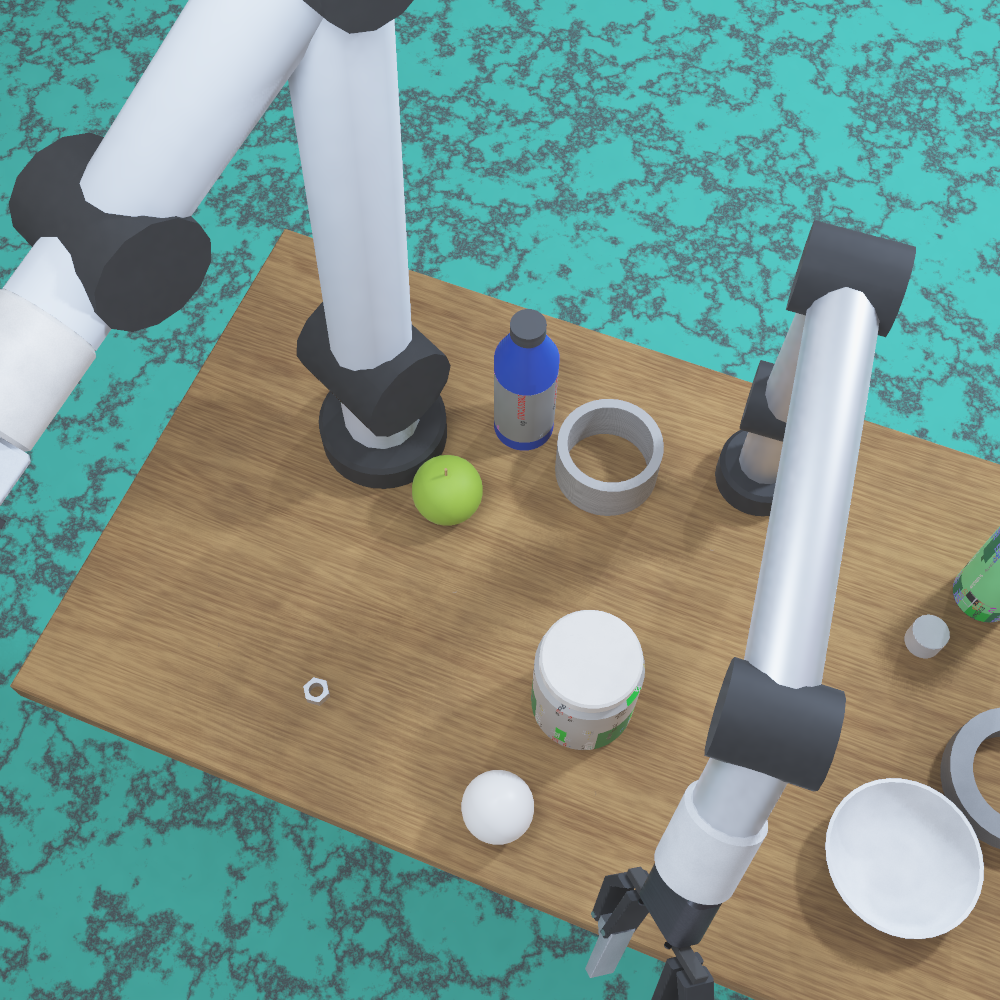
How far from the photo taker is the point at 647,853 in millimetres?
968

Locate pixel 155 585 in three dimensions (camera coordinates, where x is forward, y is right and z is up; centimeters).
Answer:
(106.8, -30.0, -7.5)

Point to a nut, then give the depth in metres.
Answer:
[313,684], 1.021 metres

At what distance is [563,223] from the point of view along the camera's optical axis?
2.43 metres

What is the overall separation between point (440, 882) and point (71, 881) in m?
0.56

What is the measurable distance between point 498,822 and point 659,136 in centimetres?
191.6

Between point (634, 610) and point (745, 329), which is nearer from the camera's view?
point (634, 610)

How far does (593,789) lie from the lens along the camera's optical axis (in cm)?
99.1

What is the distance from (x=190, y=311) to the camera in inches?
91.67

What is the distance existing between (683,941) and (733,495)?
0.44 metres

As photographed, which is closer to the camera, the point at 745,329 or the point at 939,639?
the point at 939,639

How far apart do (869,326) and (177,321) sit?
5.873 feet

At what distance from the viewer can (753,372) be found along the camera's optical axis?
227.5 cm

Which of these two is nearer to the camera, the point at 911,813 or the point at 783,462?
the point at 783,462

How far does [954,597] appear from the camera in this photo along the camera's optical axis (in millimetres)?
1062

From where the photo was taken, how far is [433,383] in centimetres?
102.2

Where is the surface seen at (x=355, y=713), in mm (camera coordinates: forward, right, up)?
(1018, -120, -177)

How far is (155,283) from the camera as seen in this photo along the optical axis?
78.6 cm

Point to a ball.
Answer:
(497, 807)
